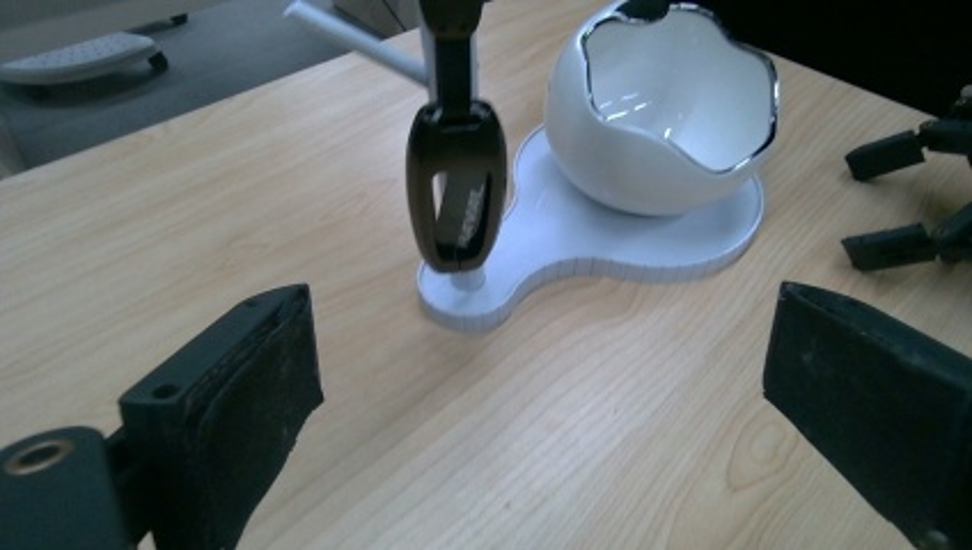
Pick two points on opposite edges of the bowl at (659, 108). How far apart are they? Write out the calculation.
Actual span ≈ 13.3 cm
Opposite edges: (546, 105), (776, 113)
Apparent span = √((776 - 546)² + (113 - 105)²) = 230 px
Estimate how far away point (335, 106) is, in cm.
42.0
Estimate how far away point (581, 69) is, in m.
0.26
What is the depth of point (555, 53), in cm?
47.8
